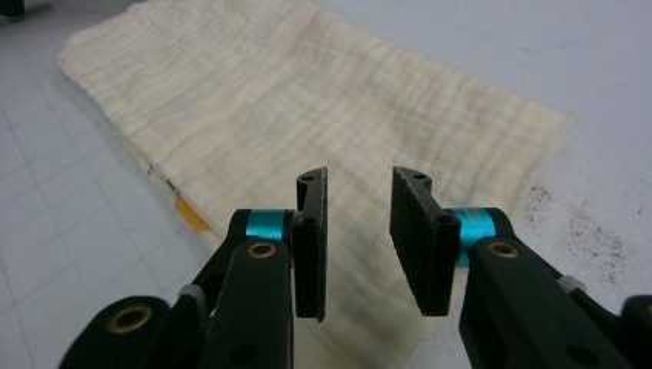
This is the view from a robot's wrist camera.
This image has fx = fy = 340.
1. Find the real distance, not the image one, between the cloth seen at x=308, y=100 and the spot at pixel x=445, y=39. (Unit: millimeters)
98
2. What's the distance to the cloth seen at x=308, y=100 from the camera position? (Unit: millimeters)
188
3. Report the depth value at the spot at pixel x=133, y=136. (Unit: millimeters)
185
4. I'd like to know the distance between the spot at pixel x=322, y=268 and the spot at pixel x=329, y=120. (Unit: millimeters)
113
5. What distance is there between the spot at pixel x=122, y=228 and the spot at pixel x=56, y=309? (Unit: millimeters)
38
